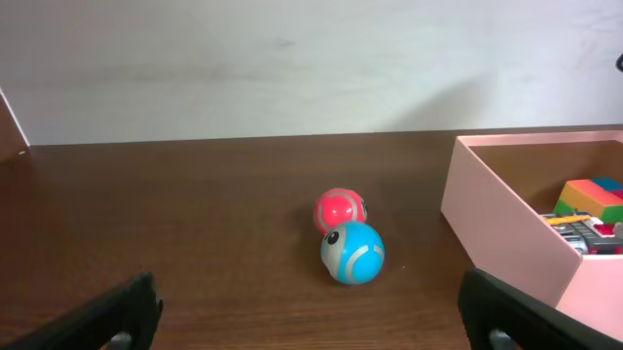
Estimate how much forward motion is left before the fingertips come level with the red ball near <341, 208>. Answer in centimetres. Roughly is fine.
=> Roughly 21 centimetres.
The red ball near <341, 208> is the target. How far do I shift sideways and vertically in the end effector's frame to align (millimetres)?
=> 30 millimetres right; 103 millimetres down.
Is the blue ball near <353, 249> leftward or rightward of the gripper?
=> Right.
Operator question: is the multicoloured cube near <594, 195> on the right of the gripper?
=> Yes.
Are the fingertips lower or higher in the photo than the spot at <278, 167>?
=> Lower.
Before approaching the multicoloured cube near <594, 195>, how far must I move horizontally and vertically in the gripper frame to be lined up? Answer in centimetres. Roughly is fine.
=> 30 centimetres right; 9 centimetres down.
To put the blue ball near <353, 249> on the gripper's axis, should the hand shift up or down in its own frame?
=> Down.
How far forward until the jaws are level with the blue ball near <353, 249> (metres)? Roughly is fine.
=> Roughly 0.15 metres.
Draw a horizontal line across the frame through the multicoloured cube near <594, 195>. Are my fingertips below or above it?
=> Below.
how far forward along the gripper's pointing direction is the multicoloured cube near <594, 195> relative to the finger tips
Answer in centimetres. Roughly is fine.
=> Roughly 22 centimetres.
